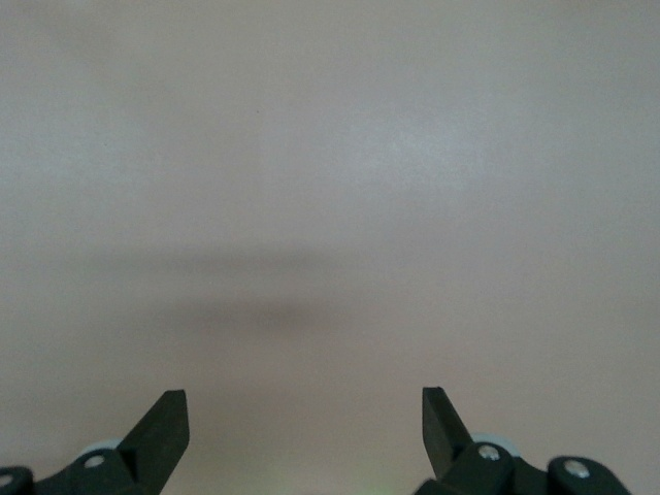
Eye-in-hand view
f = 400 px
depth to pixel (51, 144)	24.4 inches.
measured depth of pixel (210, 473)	27.0 inches.
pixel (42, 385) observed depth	26.4 inches.
